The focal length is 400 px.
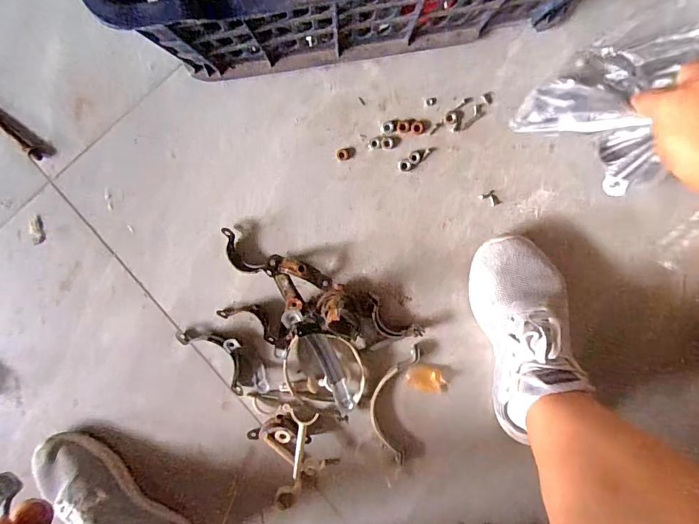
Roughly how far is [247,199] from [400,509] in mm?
461

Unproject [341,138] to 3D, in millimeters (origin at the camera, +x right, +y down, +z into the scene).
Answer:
(-10, -146, 478)

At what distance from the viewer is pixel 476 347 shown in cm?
52.5

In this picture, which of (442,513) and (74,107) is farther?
(442,513)

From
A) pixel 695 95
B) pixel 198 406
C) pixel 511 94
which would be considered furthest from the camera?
pixel 198 406

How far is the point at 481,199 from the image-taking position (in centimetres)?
48.6

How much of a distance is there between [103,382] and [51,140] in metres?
0.312

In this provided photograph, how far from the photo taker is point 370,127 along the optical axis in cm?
47.4

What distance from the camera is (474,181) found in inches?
19.04

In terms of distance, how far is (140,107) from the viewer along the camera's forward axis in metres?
0.481

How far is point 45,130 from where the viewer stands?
48.6cm

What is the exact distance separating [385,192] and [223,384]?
321mm

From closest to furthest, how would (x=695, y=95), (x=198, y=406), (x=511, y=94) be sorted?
(x=695, y=95)
(x=511, y=94)
(x=198, y=406)

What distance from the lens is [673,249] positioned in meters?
0.370

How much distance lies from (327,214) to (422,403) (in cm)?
27.2

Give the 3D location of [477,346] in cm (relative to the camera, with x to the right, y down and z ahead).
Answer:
(16.3, 10.8, 52.4)

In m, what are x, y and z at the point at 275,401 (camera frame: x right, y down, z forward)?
(-0.097, 0.184, 0.529)

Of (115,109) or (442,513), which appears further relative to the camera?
(442,513)

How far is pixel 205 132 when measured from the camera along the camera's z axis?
0.484m

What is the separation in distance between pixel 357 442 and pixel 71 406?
0.381 m

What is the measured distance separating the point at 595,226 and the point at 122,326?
0.584 meters

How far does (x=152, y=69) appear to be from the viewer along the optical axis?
468mm
